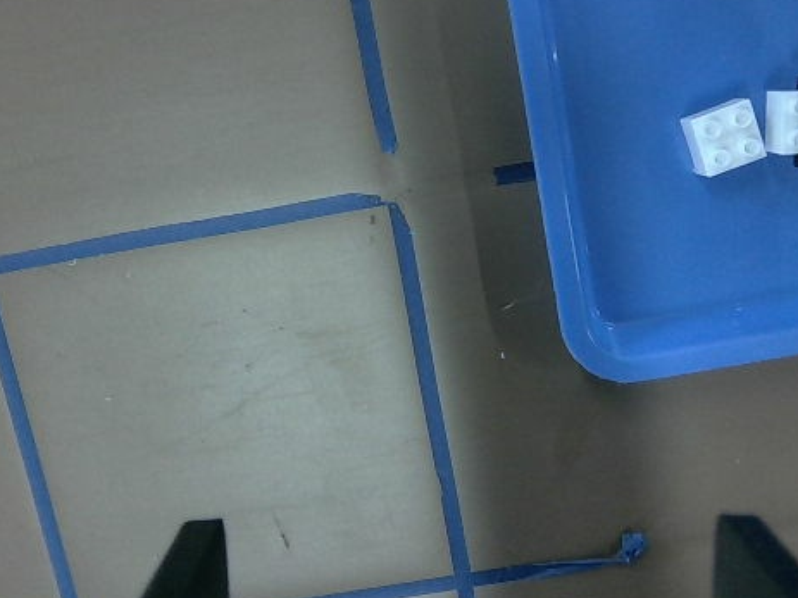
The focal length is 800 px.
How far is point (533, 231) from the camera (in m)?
0.45
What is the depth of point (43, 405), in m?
0.47
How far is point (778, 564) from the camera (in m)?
0.12
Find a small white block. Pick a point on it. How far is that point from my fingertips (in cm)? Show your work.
Where the fingertips would meet: at (475, 526), depth ≈ 16.0 cm
Small white block: at (721, 133), depth ≈ 41.4 cm
Forward = object depth - fingertip depth = 41.4 - 16.0 = 25.4 cm
Right of the fingertips ≈ 14.7 cm
Down from the fingertips ≈ -11.2 cm
Distance = sqrt(forward^2 + right^2 + down^2) = sqrt(25.4^2 + 14.7^2 + (-11.2)^2) = 31.4 cm
